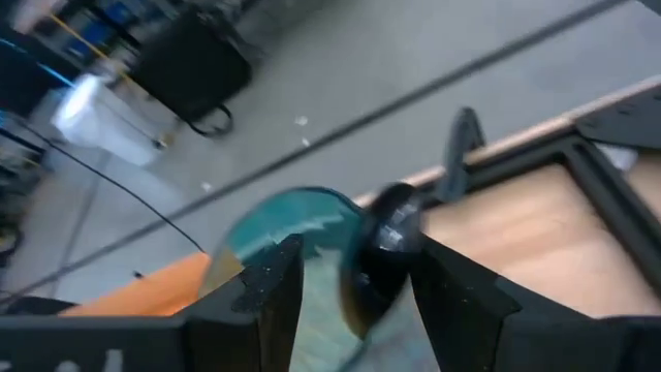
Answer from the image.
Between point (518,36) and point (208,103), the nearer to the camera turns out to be point (518,36).
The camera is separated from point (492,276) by 0.07 metres.
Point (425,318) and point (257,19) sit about 3.32 metres from each other.
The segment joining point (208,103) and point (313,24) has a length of 0.94 metres.
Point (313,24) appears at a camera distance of 2.39 metres.
